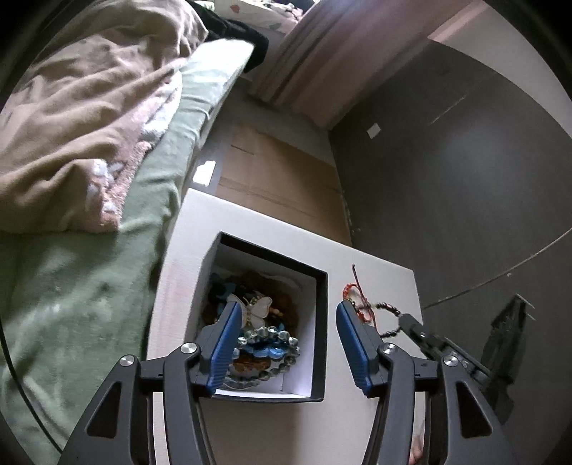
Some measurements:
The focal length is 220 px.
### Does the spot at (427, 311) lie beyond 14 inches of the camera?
yes

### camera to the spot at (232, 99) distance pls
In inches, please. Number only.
43.6

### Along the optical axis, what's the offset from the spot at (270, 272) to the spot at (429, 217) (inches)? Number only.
20.7

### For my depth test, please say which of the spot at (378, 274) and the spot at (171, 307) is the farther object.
spot at (378, 274)

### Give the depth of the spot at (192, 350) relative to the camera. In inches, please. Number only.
2.9

